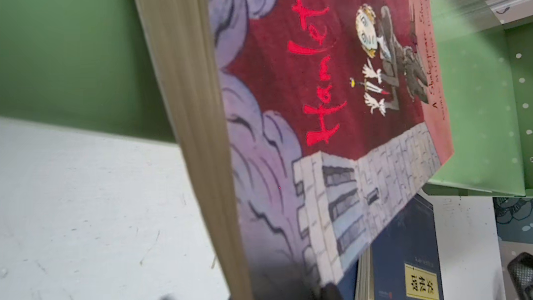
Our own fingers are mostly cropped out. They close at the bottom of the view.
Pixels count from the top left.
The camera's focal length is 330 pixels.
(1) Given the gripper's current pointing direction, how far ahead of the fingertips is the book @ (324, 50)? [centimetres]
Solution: 5.6 cm
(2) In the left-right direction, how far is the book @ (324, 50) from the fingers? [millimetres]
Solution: right by 15 mm
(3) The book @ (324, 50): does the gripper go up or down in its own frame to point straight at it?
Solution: up
